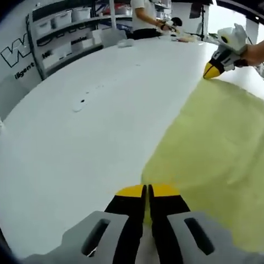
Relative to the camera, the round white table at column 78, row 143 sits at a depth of 7.0 in.
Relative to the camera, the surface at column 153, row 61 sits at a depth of 14.6 in.
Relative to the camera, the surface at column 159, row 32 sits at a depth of 59.4 in.
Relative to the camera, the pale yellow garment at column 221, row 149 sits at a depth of 5.0 in.
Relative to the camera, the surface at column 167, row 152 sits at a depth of 5.5 in.
